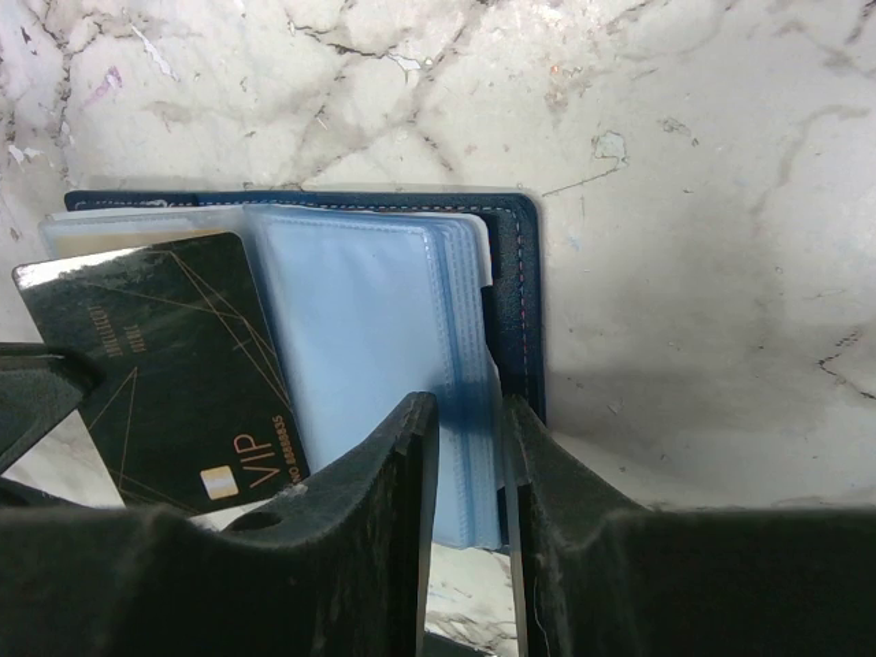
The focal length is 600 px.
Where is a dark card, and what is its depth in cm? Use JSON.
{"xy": [149, 307], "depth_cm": 15.6}
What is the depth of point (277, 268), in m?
0.157
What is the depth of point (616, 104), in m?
0.113
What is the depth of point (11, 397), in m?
0.147
